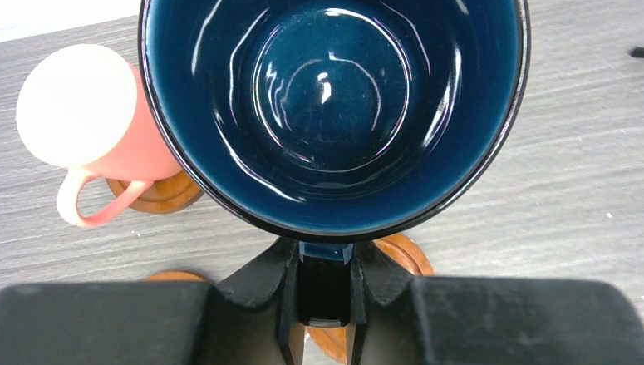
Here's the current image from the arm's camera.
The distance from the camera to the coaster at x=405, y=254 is 282 mm.
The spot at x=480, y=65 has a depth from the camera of 97 mm.
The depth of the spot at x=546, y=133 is 295 mm.
